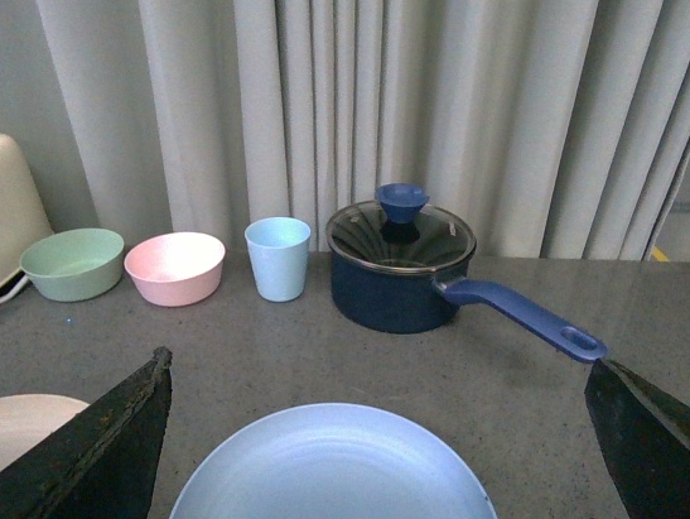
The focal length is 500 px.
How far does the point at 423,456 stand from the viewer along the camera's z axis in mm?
398

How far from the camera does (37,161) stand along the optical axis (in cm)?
67.3

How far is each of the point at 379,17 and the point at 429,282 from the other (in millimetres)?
300

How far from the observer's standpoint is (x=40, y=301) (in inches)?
23.70

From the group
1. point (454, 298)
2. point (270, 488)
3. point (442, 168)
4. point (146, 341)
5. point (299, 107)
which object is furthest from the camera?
point (442, 168)

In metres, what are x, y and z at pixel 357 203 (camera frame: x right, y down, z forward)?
(0.016, -0.072, 0.649)

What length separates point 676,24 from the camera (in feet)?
1.774

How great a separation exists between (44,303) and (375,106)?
0.467 metres

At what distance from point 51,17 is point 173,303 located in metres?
0.348

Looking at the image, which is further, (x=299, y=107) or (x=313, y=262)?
(x=313, y=262)

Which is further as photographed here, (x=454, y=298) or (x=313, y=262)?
(x=313, y=262)

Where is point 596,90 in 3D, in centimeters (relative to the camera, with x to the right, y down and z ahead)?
(29.6, -20.0, 59.6)

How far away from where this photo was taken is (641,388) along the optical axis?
8.9 cm

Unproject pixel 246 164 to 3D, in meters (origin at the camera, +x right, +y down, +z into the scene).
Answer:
(-0.130, -0.125, 0.662)

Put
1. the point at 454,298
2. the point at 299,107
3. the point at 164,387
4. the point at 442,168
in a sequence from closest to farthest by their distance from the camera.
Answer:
the point at 164,387 < the point at 454,298 < the point at 299,107 < the point at 442,168

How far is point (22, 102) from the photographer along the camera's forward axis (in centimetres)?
63.4

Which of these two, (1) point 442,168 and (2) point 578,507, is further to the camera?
(1) point 442,168

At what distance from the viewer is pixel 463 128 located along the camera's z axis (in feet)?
2.060

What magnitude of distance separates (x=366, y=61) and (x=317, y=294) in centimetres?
28.4

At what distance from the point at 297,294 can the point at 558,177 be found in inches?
15.15

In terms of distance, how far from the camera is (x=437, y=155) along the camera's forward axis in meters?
0.668

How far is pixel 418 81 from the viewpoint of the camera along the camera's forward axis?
2.041 feet

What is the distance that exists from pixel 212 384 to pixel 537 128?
1.580 ft
